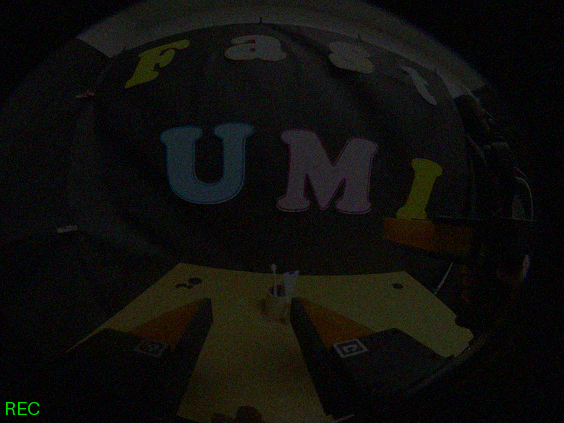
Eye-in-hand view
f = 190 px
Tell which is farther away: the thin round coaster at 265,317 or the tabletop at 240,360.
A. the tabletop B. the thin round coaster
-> B. the thin round coaster
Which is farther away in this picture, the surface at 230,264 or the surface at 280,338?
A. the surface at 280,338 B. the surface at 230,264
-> B. the surface at 230,264
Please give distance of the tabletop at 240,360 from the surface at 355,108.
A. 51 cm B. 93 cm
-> B. 93 cm
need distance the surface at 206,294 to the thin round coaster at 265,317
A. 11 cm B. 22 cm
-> B. 22 cm
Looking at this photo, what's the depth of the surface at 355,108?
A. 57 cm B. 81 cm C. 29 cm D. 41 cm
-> A. 57 cm
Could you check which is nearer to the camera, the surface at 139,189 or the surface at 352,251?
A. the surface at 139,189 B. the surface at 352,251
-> A. the surface at 139,189
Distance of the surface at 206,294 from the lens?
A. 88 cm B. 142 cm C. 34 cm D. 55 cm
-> D. 55 cm
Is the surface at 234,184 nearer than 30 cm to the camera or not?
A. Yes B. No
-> B. No
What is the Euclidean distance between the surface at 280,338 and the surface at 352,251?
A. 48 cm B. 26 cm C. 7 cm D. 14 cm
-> A. 48 cm
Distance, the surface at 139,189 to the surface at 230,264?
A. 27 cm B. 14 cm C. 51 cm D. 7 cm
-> C. 51 cm
